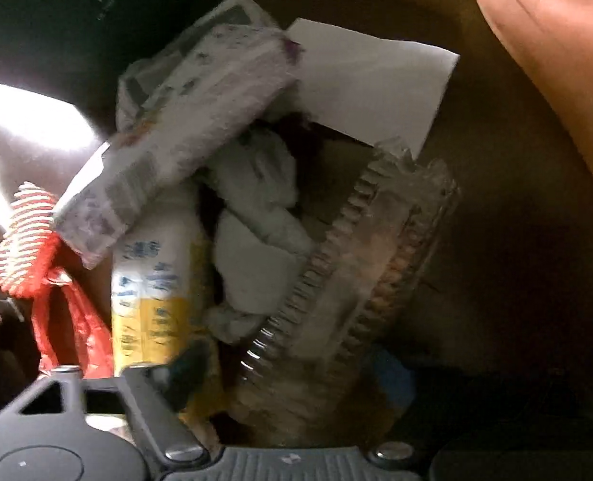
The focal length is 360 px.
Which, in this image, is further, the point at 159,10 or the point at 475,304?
the point at 159,10

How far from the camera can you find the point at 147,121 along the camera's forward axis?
155 mm

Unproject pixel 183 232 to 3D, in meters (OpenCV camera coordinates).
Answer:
(-0.052, -0.004, 0.162)

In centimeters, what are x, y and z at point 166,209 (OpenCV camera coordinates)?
(-6.1, -1.5, 16.1)

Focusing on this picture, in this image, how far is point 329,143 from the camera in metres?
0.19

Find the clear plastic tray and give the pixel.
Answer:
[342, 286]

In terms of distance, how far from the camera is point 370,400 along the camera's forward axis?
0.509 ft

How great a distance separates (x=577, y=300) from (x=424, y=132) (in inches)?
4.79

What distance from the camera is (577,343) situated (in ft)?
0.45

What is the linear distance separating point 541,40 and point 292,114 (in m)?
0.16

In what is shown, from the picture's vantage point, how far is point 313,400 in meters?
0.14

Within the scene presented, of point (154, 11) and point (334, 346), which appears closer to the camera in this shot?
point (334, 346)

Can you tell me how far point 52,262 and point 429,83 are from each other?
0.888 feet

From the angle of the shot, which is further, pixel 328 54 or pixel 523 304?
pixel 328 54

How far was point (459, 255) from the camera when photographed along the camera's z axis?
0.529 feet

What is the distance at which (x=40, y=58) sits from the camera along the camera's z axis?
15.5cm

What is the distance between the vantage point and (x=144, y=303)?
0.500 feet

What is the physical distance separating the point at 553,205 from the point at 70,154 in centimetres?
32.3
